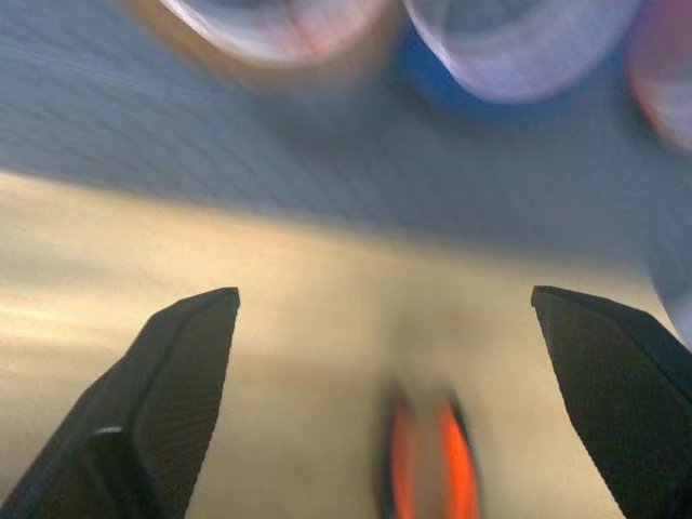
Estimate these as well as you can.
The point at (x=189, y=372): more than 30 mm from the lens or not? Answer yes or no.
Yes.
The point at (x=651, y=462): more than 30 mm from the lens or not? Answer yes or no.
Yes.
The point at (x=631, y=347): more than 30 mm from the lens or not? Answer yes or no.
Yes.
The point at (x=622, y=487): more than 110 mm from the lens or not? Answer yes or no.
No.
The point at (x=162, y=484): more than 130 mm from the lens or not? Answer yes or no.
No.
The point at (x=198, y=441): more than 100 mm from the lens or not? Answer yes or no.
No.
